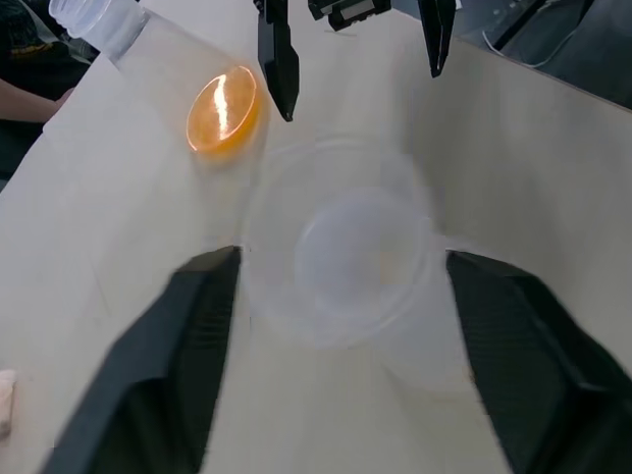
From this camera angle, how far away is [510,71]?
0.273 meters

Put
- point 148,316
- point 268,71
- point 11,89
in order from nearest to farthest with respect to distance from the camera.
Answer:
point 148,316, point 268,71, point 11,89

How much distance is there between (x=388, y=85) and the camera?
32.4cm

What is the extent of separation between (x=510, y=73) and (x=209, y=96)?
312mm

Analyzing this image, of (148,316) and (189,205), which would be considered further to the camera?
(189,205)

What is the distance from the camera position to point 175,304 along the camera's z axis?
68 millimetres

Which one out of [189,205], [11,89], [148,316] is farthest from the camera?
[11,89]

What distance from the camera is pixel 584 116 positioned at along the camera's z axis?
23.7 cm

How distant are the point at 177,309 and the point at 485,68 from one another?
291 mm

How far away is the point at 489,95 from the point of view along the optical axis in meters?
0.274

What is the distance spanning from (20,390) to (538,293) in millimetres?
549

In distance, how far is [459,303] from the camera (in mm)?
99

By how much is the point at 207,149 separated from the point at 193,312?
0.377m

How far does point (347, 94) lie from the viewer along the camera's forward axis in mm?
346

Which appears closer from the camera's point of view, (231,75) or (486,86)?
(486,86)

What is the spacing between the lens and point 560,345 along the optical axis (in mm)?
62

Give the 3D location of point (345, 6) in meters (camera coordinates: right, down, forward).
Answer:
(0.019, -0.150, 0.260)

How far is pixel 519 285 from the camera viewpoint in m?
0.071

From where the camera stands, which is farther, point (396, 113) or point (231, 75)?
point (231, 75)

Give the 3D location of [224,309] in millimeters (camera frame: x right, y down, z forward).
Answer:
(-19, 15, 82)

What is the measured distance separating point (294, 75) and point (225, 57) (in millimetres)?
259

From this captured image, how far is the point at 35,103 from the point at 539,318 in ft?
3.833

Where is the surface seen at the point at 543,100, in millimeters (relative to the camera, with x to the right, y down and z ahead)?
(145, -87, 254)
